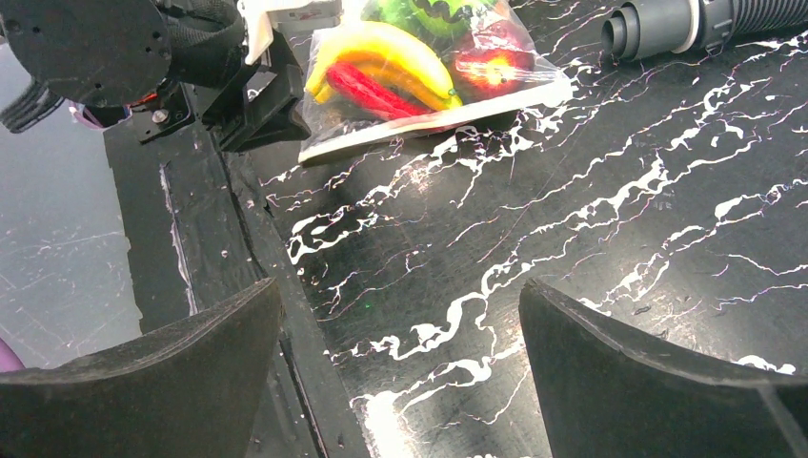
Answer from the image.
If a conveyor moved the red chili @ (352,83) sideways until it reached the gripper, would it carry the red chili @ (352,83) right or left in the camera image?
Right.

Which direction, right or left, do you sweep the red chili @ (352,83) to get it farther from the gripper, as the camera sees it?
Left.

